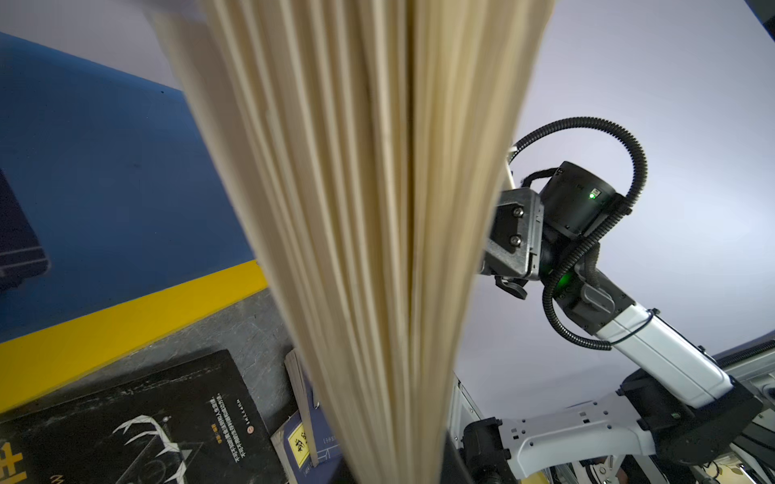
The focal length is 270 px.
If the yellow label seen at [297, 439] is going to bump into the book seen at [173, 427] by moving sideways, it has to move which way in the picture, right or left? left
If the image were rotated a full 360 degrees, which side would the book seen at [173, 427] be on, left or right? left
